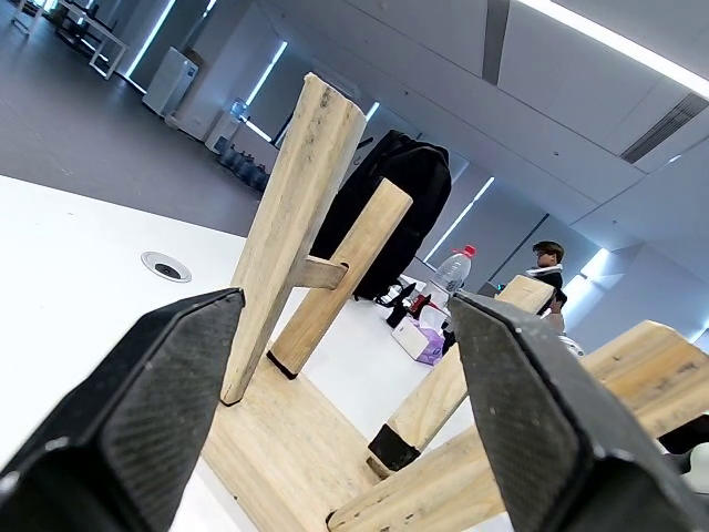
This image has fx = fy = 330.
**Question:** Measure the straight-line distance from pixel [443, 448] to the bottle at [453, 269].
**Answer:** 32.3 inches.

**Question:** Please report the distance between the lens and the bottle at [453, 269].
**Answer:** 38.1 inches.

**Question:** How much greater is the camera distance to pixel [318, 413] than to pixel [293, 252]?
**Answer:** 4.4 inches.

